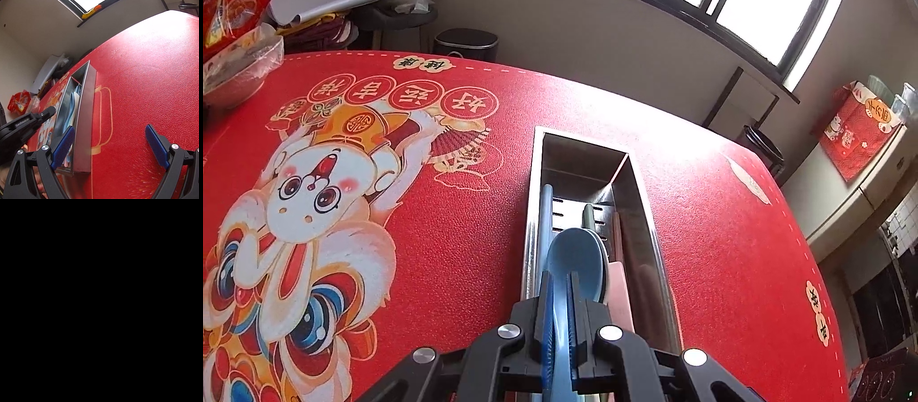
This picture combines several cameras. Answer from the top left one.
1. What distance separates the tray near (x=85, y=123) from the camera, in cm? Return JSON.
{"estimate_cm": 17.0}
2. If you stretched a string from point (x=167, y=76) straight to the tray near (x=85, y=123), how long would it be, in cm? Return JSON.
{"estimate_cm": 15.9}
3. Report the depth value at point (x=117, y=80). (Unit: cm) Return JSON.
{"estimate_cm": 20.6}
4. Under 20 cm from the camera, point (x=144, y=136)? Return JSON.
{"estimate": true}
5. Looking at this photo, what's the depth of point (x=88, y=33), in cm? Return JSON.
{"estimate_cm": 97.5}
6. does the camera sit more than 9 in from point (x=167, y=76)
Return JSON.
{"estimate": false}
